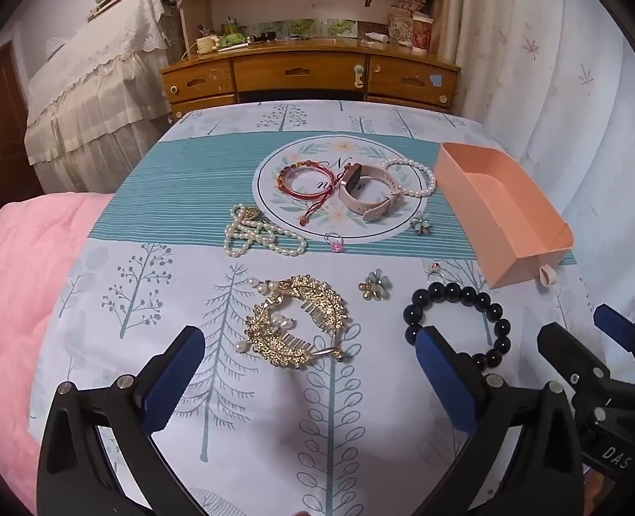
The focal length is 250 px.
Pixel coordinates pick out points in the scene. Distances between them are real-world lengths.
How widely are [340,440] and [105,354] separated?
0.230 metres

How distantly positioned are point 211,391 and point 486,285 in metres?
0.268

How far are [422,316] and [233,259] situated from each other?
18.0 cm

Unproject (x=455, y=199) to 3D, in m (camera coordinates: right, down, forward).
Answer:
(0.163, -0.068, 0.262)

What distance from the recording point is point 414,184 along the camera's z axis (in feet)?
0.982

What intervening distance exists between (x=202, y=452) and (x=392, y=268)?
227mm

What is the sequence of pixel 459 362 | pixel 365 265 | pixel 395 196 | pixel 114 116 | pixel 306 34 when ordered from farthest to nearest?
pixel 306 34, pixel 114 116, pixel 395 196, pixel 365 265, pixel 459 362

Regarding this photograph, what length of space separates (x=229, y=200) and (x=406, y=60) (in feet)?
3.089

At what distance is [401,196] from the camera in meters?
0.284

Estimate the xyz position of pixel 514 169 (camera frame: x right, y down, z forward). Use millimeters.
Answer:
(290, -126, 271)

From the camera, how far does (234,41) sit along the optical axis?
3.240 feet

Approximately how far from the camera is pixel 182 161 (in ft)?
1.161

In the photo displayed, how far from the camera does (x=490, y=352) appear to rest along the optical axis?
170 millimetres

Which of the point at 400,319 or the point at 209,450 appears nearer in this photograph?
the point at 209,450

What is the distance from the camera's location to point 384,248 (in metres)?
0.241

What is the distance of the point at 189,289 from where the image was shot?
218mm

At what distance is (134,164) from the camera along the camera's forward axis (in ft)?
3.588

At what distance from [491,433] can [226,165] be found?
388mm

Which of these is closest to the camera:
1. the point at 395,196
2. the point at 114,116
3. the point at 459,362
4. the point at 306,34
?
the point at 459,362

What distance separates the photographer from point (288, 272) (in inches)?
8.97

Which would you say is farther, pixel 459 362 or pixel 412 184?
pixel 412 184

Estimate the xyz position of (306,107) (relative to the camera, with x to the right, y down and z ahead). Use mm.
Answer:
(-21, -312, 458)

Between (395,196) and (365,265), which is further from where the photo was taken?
(395,196)
